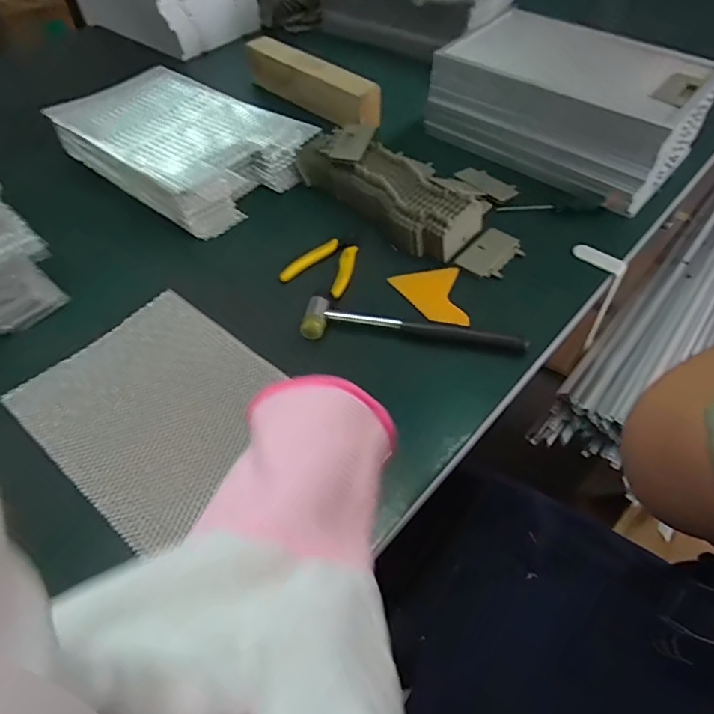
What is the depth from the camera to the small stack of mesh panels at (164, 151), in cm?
73.7
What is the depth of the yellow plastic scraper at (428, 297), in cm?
58.4
